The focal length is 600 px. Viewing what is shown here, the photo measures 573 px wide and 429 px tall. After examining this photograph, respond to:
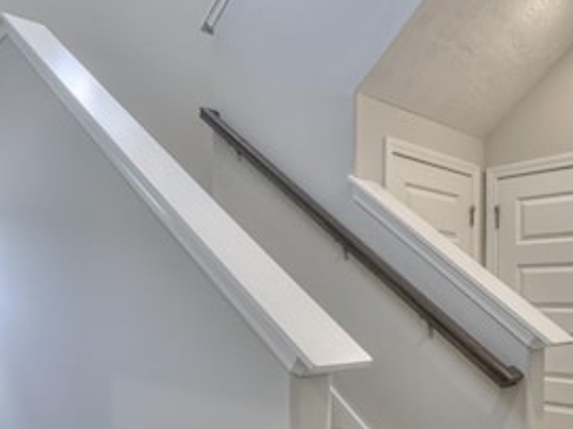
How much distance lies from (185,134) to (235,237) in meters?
2.68

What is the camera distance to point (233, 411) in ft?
4.24

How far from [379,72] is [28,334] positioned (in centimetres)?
173

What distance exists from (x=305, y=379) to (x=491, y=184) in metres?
2.27

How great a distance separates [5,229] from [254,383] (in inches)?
66.0

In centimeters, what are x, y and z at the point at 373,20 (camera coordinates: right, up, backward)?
(35, 76, -255)

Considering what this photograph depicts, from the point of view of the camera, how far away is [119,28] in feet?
12.6

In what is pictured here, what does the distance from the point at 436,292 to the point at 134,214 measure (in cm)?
112

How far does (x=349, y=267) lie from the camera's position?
2.46 meters

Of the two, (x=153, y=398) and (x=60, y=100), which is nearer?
(x=153, y=398)

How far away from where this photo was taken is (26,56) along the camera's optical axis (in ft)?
7.84

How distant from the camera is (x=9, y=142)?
99.3 inches

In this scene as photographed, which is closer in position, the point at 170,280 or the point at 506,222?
the point at 170,280

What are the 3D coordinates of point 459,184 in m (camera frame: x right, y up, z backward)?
(0.86, 0.13, -3.05)

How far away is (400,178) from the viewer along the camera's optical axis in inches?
106

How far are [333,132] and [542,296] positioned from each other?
4.36ft

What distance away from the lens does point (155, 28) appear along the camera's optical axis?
158 inches

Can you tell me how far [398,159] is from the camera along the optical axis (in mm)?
2703

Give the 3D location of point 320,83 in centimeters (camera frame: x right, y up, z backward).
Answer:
(15, 55, -274)

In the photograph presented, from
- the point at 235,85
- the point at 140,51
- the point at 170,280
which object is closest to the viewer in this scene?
the point at 170,280

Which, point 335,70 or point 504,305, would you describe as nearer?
point 504,305

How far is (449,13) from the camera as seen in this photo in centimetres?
250

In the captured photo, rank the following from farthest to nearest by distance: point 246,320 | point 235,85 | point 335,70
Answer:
point 235,85 > point 335,70 > point 246,320
